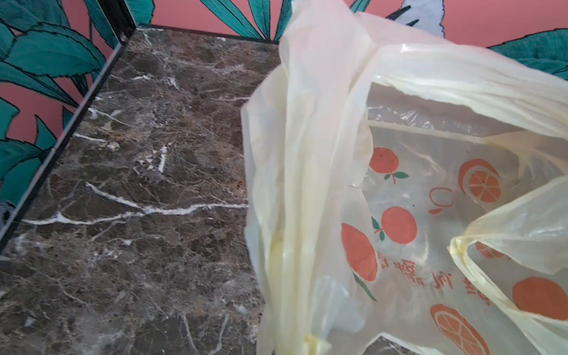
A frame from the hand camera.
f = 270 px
sensor-to-spot at (x=71, y=325) distance = 27.7 cm
the spot at (x=12, y=295) z distance from camera = 29.0 cm
the spot at (x=182, y=75) distance from viewpoint = 44.5 cm
the spot at (x=104, y=42) compared to the spot at (x=222, y=184), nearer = The spot at (x=222, y=184)
measured depth of the spot at (x=142, y=276) = 30.0 cm
the spot at (x=490, y=41) depth value = 46.7 cm
3D dist the spot at (x=182, y=75) to the spot at (x=490, y=41) = 54.1 cm
